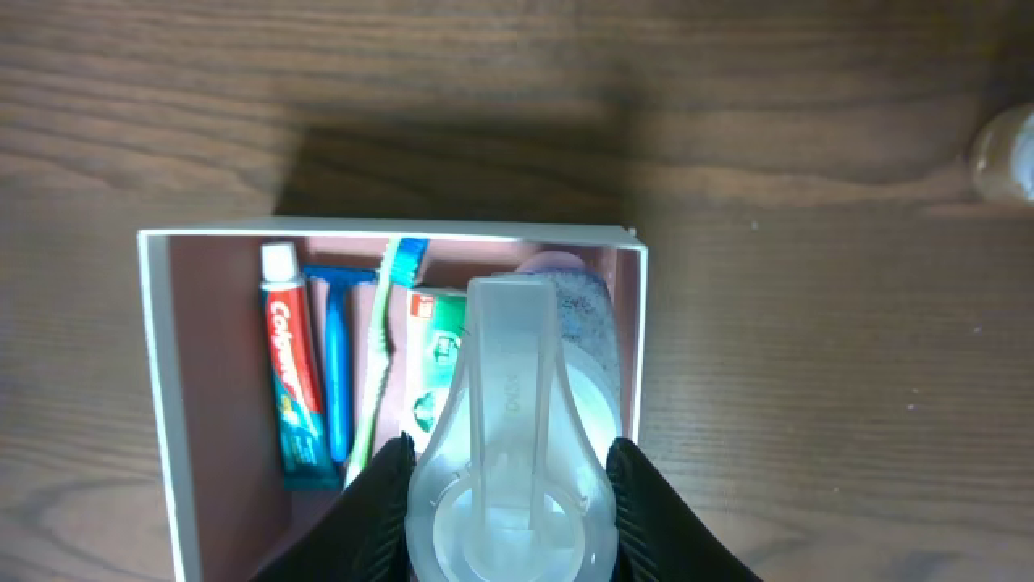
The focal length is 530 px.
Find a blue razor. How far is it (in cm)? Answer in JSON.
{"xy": [343, 277], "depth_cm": 27.8}
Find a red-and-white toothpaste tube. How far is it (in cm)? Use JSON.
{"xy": [311, 469], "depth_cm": 30.2}
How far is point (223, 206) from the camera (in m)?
0.29
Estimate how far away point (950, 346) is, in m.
0.26
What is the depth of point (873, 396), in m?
0.27
